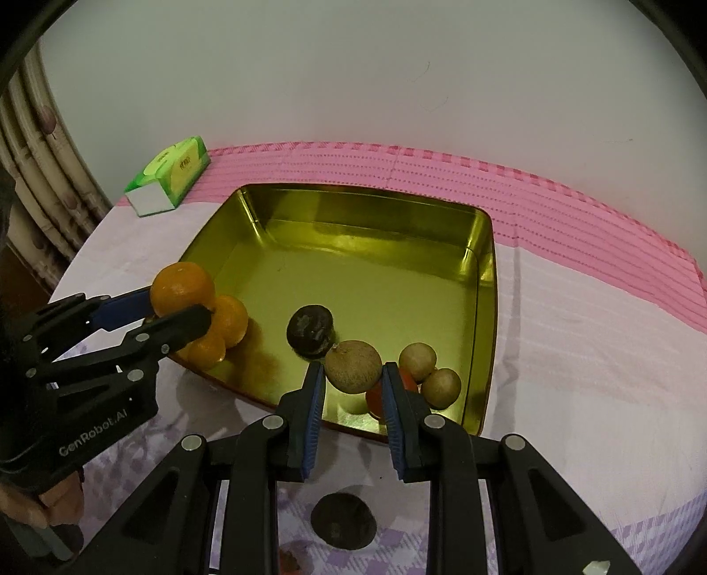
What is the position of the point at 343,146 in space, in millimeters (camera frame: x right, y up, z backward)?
(-11, 224, -353)

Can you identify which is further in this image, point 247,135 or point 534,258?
point 247,135

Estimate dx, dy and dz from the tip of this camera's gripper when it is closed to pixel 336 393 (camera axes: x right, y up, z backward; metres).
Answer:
(-0.011, -0.027, -0.049)

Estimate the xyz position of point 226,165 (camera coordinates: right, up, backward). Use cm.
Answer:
(-20.6, 22.3, -37.8)

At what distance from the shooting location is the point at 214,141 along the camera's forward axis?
0.411 metres

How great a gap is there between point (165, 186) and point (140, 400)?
1.188 ft

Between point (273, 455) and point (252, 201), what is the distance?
0.250m

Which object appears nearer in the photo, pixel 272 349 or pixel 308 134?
pixel 272 349

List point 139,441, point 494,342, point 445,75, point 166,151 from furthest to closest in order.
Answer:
1. point 166,151
2. point 445,75
3. point 139,441
4. point 494,342

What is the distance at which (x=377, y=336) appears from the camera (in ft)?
0.647

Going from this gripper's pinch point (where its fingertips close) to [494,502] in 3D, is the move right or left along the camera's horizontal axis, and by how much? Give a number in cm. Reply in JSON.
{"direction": "right", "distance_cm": 4.1}

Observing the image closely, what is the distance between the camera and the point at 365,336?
0.649 feet

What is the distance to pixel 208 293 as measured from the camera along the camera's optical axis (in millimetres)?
149

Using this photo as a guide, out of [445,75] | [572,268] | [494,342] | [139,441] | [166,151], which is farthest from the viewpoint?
[166,151]

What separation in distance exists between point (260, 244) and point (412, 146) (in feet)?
0.817

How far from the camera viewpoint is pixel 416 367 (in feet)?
0.520

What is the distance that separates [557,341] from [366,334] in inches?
6.32

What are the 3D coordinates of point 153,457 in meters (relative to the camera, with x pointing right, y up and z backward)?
(-0.164, -0.130, -0.153)

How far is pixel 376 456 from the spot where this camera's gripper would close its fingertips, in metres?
0.068

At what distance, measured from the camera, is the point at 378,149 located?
33.8cm

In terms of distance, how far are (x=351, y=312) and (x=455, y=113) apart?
0.290 m

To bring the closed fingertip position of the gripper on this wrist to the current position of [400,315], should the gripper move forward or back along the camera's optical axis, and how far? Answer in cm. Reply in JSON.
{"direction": "forward", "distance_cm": 7.5}

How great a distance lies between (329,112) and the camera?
32.6 cm

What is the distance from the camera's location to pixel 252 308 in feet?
0.727

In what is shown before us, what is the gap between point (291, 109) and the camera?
1.091 ft

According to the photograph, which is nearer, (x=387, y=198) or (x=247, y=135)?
(x=387, y=198)

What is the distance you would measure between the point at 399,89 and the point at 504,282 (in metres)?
0.272
